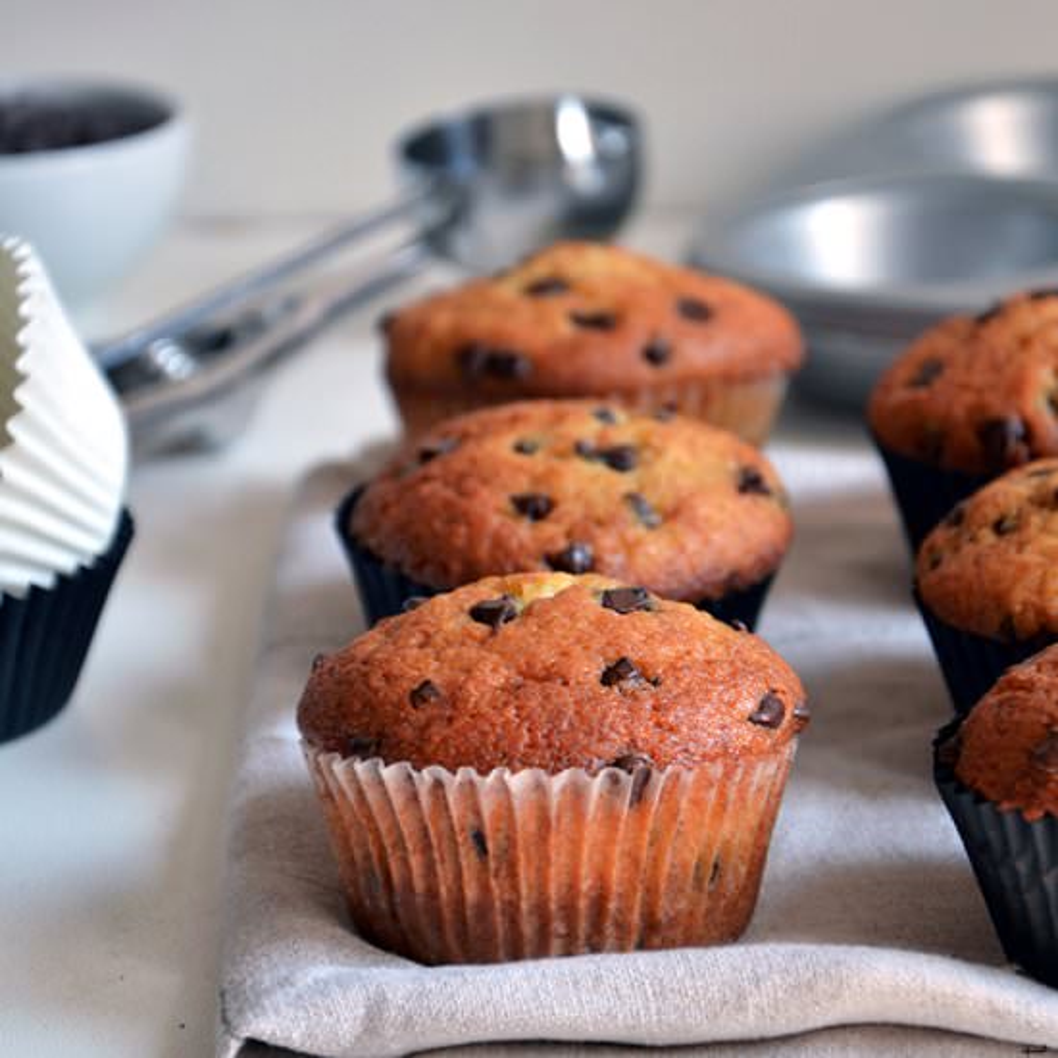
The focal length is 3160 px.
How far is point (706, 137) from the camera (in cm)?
82.9
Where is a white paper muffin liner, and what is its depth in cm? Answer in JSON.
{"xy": [547, 855], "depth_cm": 42.5}
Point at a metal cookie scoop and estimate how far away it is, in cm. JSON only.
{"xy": [437, 208], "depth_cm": 75.3}
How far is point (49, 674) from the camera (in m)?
0.509
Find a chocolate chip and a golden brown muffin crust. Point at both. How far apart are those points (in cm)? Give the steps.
Chocolate chip: at (493, 362), depth ≈ 58.3 cm
Golden brown muffin crust: at (553, 681), depth ≈ 43.1 cm
Offset across the image ≈ 5.2 cm
Depth offset = 58.3 - 43.1 = 15.2 cm
Distance = √(offset across the image² + depth offset²) = √(5.2² + 15.2²) = 16.1 cm
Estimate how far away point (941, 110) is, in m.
0.777
